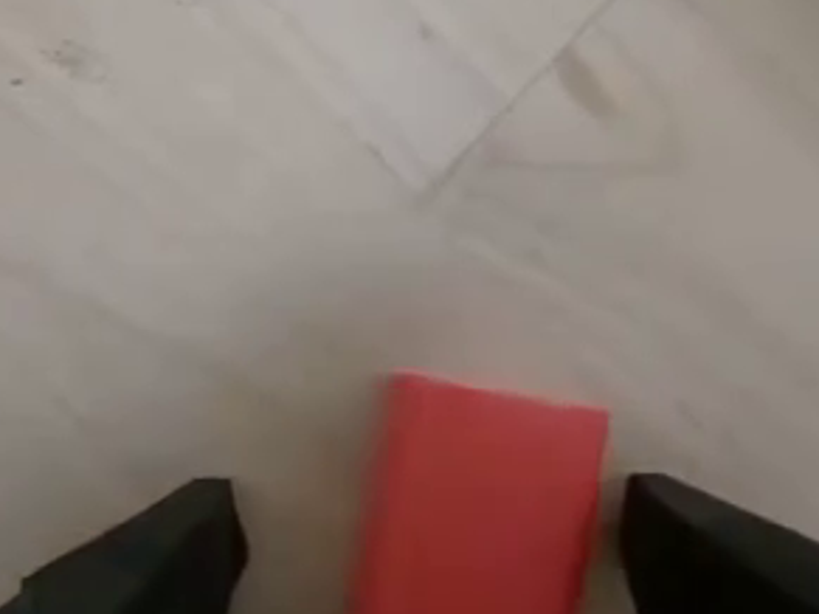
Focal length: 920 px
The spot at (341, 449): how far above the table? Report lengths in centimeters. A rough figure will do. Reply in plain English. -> Measured up from the table, the spot at (341, 449) is at 0 centimetres.
